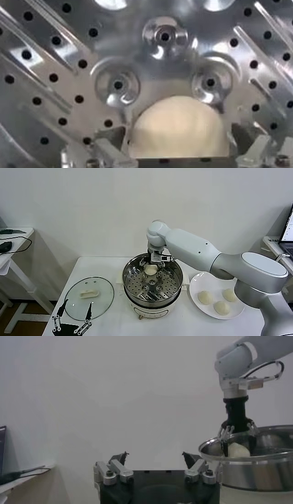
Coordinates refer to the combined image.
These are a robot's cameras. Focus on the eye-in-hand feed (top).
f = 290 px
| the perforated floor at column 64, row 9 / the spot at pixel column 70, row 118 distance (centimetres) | 8.4 |
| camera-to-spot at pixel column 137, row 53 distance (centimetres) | 22.0 |
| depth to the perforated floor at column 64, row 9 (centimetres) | 21.0 |
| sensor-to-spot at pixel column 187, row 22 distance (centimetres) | 21.4 |
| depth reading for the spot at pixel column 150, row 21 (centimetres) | 21.3 |
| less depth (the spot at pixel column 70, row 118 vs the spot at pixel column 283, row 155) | spot at pixel column 283, row 155 |
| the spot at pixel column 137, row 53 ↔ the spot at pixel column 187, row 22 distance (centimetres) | 4.4 |
